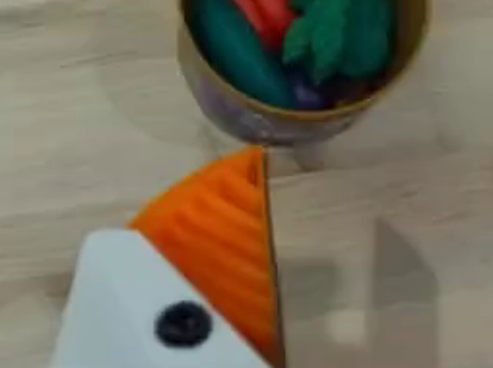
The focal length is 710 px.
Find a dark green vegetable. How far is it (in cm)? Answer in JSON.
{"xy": [230, 43], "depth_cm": 38.7}
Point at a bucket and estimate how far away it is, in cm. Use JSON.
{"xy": [259, 122], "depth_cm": 39.3}
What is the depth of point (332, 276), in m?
0.469
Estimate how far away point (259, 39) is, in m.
0.392
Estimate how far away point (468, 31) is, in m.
0.482
